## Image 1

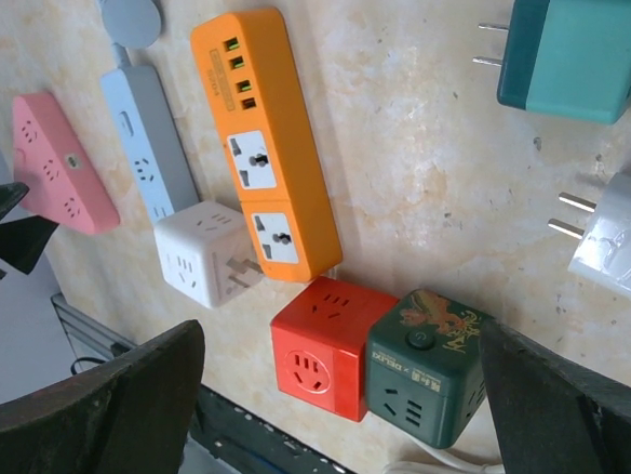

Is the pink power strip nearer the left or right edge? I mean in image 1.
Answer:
left
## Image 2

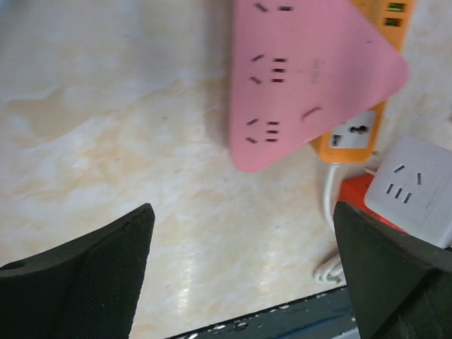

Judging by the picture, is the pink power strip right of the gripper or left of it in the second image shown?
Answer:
right
